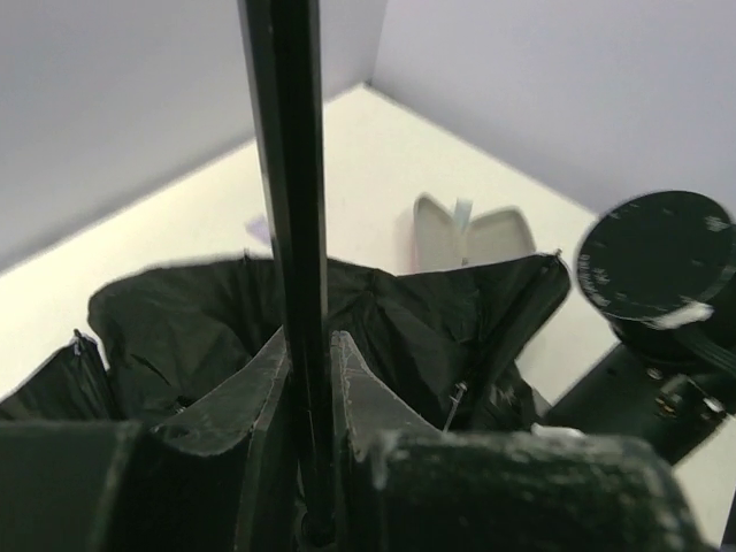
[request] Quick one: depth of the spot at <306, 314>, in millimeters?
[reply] 81
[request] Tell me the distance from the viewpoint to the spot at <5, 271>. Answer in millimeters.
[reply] 509
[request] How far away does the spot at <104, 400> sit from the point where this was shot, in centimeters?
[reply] 38.8
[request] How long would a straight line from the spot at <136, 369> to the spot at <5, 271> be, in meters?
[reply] 0.256
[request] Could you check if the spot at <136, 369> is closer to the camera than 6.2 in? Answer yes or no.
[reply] no
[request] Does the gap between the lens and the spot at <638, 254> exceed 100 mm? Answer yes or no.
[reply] yes
